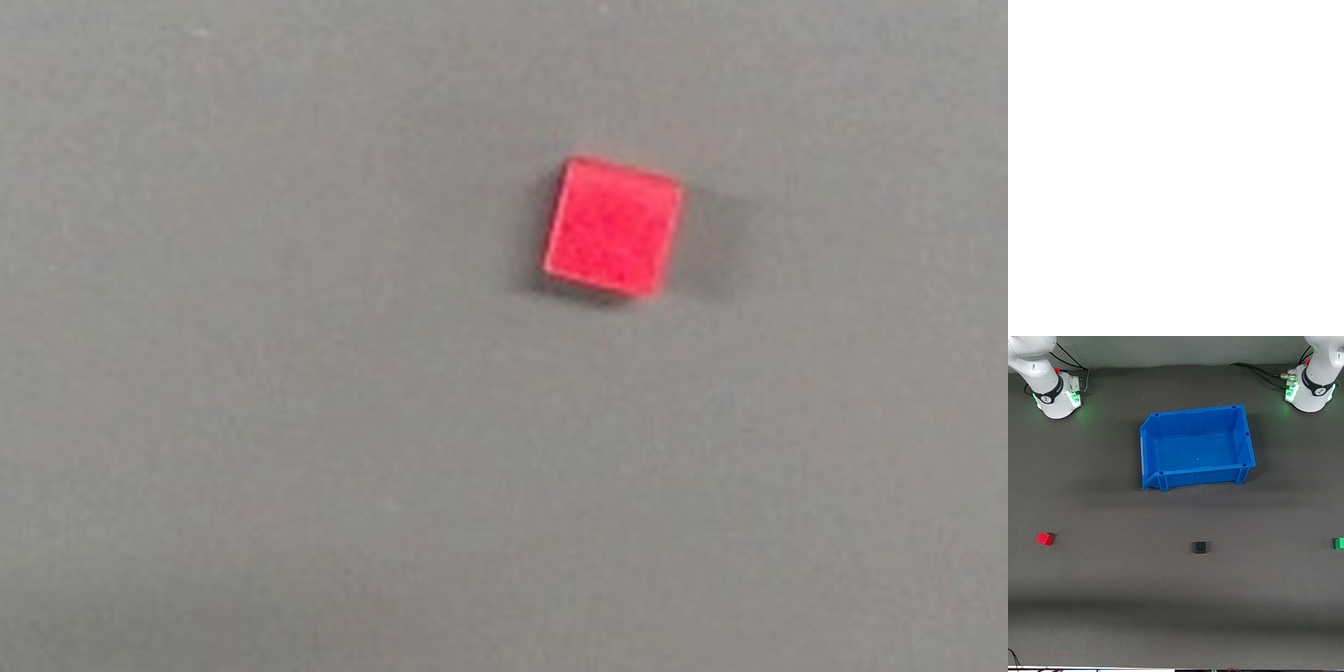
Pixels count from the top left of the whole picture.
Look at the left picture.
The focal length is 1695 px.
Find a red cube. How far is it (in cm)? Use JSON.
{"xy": [613, 228], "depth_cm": 53.6}
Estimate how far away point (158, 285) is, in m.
0.563
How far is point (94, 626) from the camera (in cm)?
58.5
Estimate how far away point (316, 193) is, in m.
0.556
